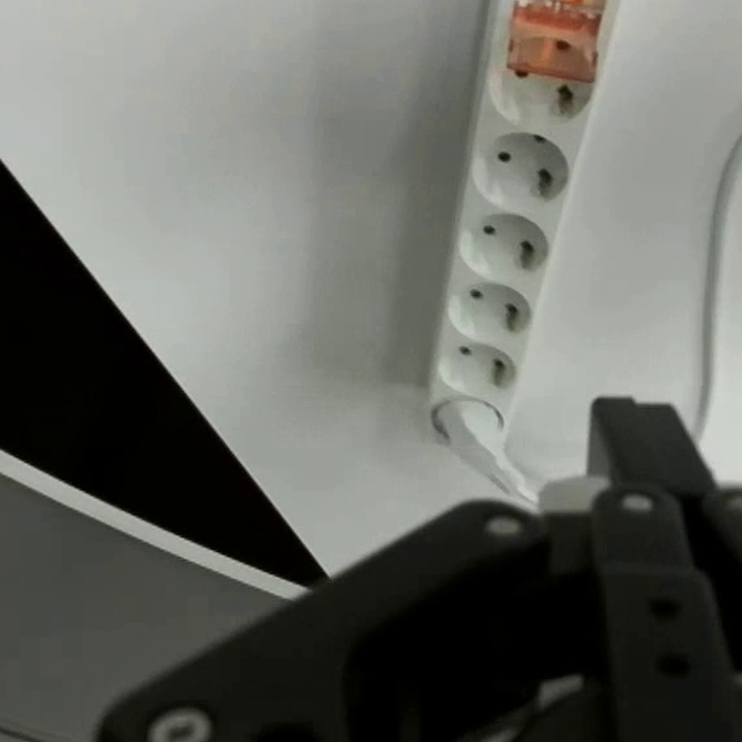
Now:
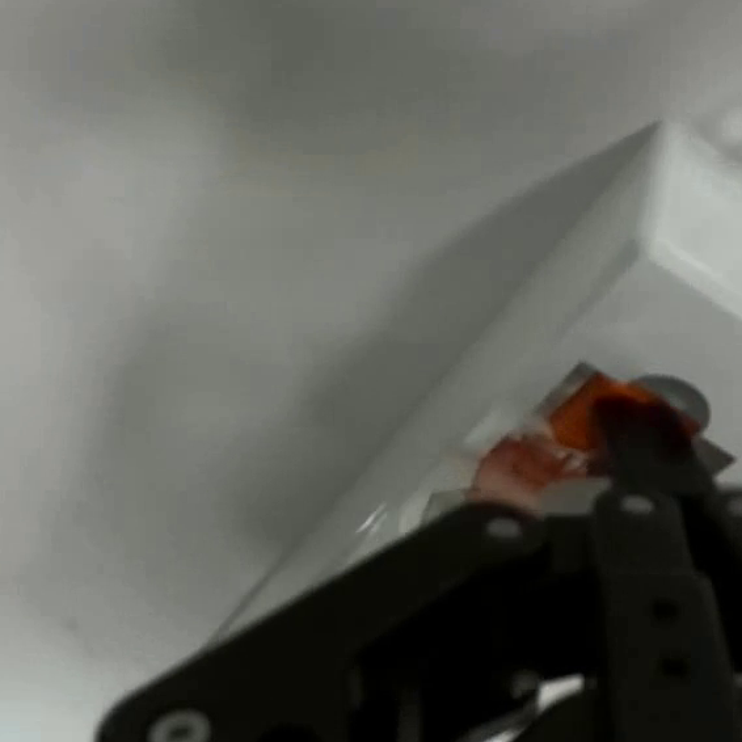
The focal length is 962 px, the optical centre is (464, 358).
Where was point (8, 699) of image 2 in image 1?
[332, 450]
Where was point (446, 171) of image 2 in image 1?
out of view
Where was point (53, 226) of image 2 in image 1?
[316, 0]
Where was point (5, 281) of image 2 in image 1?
[292, 57]
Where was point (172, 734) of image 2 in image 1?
on the gripper
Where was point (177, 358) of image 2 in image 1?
[404, 64]
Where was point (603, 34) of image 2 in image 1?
out of view
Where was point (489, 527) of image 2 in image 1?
on the gripper
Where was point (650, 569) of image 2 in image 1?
on the gripper
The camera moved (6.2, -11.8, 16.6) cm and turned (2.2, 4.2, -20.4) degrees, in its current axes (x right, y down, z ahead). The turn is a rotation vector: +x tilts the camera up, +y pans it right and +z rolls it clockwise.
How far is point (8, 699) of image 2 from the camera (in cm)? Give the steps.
Match in image 1: (332, 450)
Lens distortion: small
Without the rotation = (332, 450) rotated by (-2.2, -4.2, 20.4) degrees = (229, 423)
Parallax in y = 423 - 699 = -276 px
Pixels from centre = 423 - 358 = 65 px
Depth = (focal length · move down - pixels from centre · move ahead) / parallax = (962 · (-11.8) - 65 · 16.6) / (-276) = (-11351.6 - 1079) / (-276) = -12430.6 / (-276) = 45.0 cm
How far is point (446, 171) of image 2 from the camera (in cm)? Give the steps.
Match in image 1: out of view, so can't triangulate
Depth ≈ 19.0 cm
